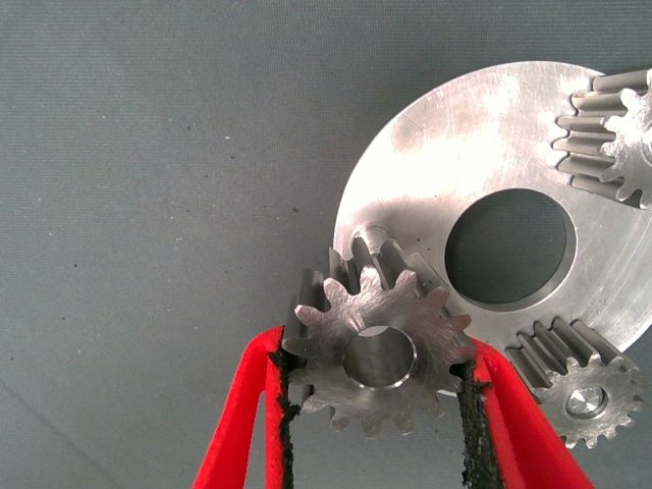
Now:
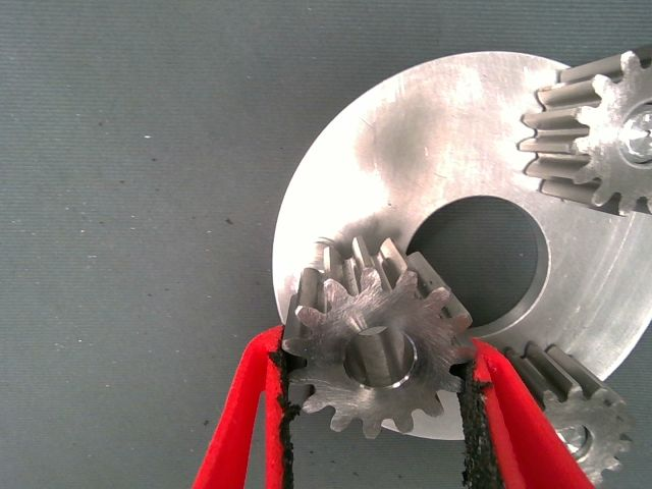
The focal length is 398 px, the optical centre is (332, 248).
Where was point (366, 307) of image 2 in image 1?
moved
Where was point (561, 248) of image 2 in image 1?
[588, 234]
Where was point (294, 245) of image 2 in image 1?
[352, 230]
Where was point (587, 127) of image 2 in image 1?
[614, 133]
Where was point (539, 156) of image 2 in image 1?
[570, 154]
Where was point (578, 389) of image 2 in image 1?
[597, 357]
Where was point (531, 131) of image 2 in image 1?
[564, 132]
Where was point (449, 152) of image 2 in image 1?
[490, 150]
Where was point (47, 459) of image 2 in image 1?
[140, 406]
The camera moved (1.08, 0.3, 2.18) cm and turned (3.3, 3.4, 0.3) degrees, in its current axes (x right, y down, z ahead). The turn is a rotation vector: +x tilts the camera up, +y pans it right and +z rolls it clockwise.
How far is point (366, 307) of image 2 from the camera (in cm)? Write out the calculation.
Match in image 1: it moved, so can't triangulate
Depth by eye ≈ 8.1 cm
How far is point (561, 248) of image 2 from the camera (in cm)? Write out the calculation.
Match in image 1: (588, 234)
Lens distortion: small
With the camera's turn undone = (588, 234) rotated by (-3.3, -3.4, -0.3) degrees = (556, 256)
Parallax in y = 256 − 248 = 8 px, too small to triangulate
Depth by eye ≈ 12.8 cm
